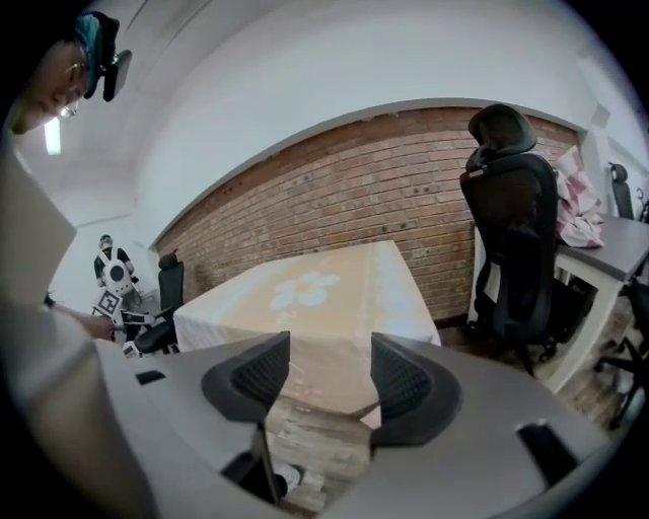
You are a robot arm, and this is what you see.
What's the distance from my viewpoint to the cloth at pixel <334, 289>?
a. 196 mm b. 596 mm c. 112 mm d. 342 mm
d

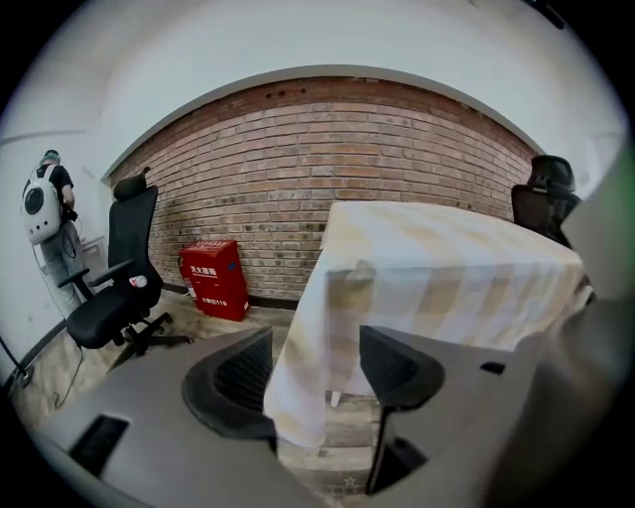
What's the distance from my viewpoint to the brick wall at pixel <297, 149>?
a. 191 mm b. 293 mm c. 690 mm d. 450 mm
c

